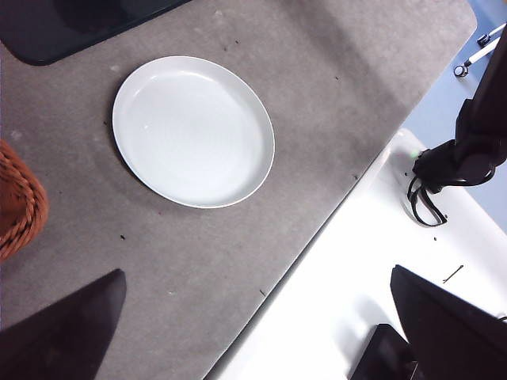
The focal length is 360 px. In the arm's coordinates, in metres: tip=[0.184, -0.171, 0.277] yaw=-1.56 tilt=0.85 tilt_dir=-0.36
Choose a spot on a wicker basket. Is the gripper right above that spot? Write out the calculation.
Wicker basket: pixel (24, 199)
Spot straight below the gripper: (158, 325)
Gap right in the picture ≈ -0.118 m
Gap up in the picture ≈ 0.083 m
Picture right, in the arm's axes = (cos(yaw), sin(yaw)) = (cos(-1.56), sin(-1.56)) = (0.011, -1.000)
Picture up, in the arm's axes = (-sin(yaw), cos(yaw)) = (1.000, 0.011)
Move = gap right * picture right + gap up * picture up = -0.118 * (0.011, -1.000) + 0.083 * (1.000, 0.011) = (0.082, 0.119) m
Target = tip + move = (0.184, -0.171) + (0.082, 0.119) = (0.266, -0.052) m
Length of the move = sqrt(0.082^2 + 0.119^2) = 0.145 m
Lined up (within 0.02 m)? 0.145 >= 0.02, so no
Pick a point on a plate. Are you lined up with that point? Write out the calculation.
Plate: pixel (192, 128)
Spot straight below the gripper: (158, 325)
Gap right in the picture ≈ 0.014 m
Gap up in the picture ≈ 0.214 m
Picture right, in the arm's axes = (cos(yaw), sin(yaw)) = (cos(-1.56), sin(-1.56)) = (0.011, -1.000)
Picture up, in the arm's axes = (-sin(yaw), cos(yaw)) = (1.000, 0.011)
Move = gap right * picture right + gap up * picture up = 0.014 * (0.011, -1.000) + 0.214 * (1.000, 0.011) = (0.214, -0.012) m
Target = tip + move = (0.184, -0.171) + (0.214, -0.012) = (0.398, -0.183) m
Length of the move = sqrt(0.214^2 + (-0.012)^2) = 0.214 m
Lined up (within 0.02 m)? 0.214 >= 0.02, so no
